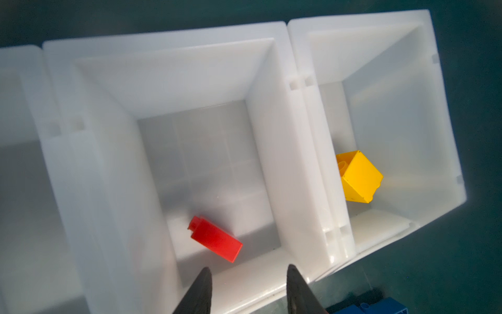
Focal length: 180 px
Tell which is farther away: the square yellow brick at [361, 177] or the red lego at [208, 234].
square yellow brick
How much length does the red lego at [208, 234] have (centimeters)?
4.5
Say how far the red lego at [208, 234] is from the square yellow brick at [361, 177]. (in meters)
0.149
